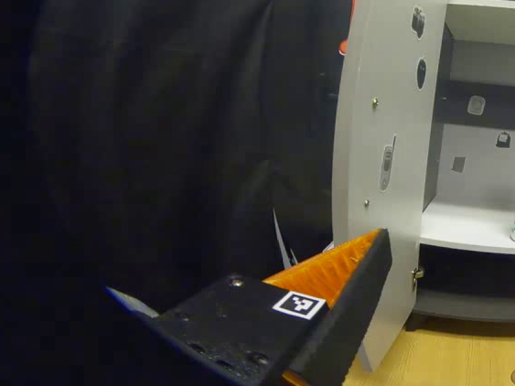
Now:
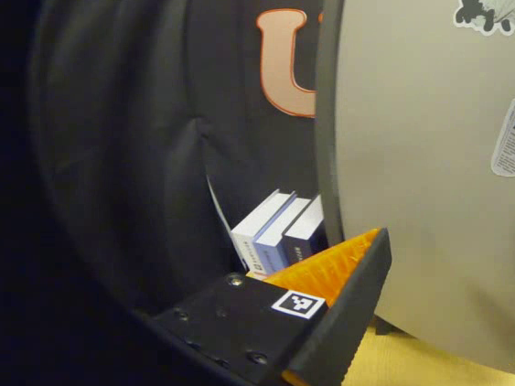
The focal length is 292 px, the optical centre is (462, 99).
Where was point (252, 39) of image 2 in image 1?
[321, 96]
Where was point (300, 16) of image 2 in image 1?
hidden
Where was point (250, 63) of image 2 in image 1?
[319, 117]
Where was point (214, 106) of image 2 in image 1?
[285, 148]
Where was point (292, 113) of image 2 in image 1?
hidden
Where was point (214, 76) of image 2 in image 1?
[286, 124]
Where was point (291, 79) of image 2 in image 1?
hidden
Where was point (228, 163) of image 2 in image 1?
[292, 194]
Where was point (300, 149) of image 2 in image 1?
hidden
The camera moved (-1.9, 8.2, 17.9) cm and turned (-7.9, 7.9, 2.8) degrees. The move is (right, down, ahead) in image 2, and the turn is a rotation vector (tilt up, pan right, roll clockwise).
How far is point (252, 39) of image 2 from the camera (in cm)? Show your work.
Match in image 1: (321, 96)
Lens distortion: too large to triangulate
Depth ≈ 59.9 cm
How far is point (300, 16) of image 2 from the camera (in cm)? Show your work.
Match in image 1: hidden, so can't triangulate
Depth ≈ 60.2 cm
